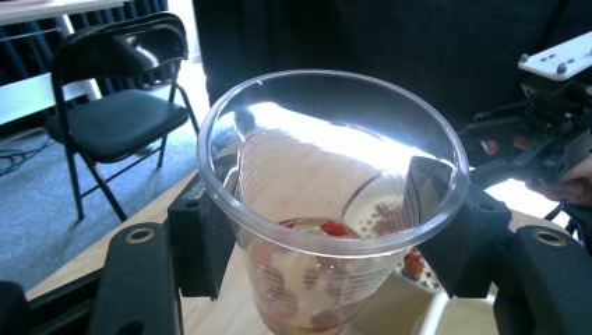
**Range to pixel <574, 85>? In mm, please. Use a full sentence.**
From the viewpoint of this photo, pixel <574, 85> is 259 mm away.

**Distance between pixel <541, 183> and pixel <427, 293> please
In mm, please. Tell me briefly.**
The estimated distance from pixel <427, 293> to pixel <541, 183> is 148 mm.

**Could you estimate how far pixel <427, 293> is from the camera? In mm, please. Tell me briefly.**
Judging by eye, pixel <427, 293> is 262 mm from the camera.

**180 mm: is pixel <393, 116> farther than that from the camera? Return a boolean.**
False

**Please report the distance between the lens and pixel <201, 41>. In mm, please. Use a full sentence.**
Relative to the camera, pixel <201, 41> sits at a depth of 1388 mm.

